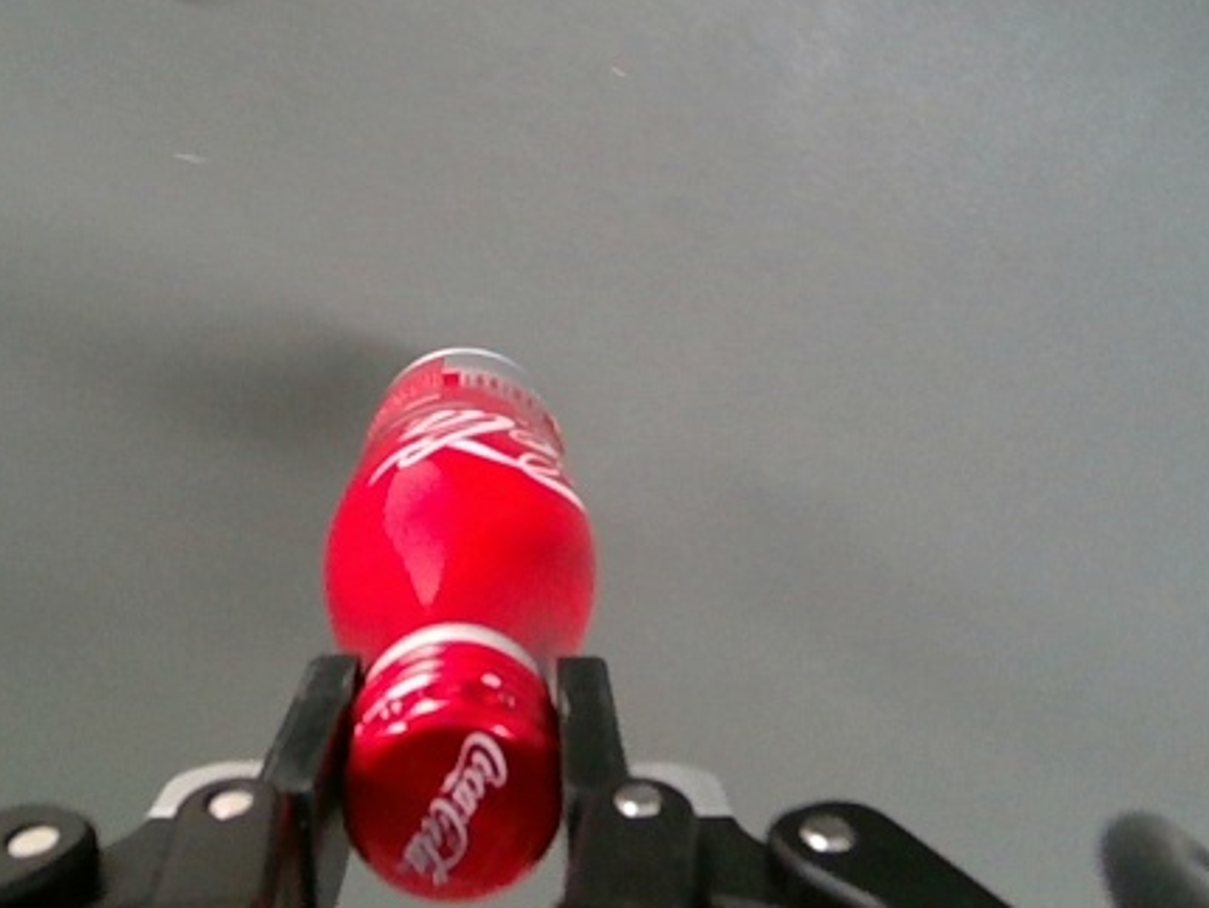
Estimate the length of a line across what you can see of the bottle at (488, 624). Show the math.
Actual size ≈ 4.2 cm
Edge pixels: (333, 624), (586, 624)
Size in pixels = 586 − 333 = 253 px
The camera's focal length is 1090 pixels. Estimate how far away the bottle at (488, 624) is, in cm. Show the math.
Distance = focal length × actual size / size in pixels = 1090 × 4.2 / 253 = 18.1 cm
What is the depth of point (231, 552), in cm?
44.7
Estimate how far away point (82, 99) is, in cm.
41.4
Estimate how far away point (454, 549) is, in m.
0.171
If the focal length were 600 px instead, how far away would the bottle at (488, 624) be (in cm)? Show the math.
Distance = focal length × actual size / size in pixels = 600 × 4.2 / 253 = 10.0 cm
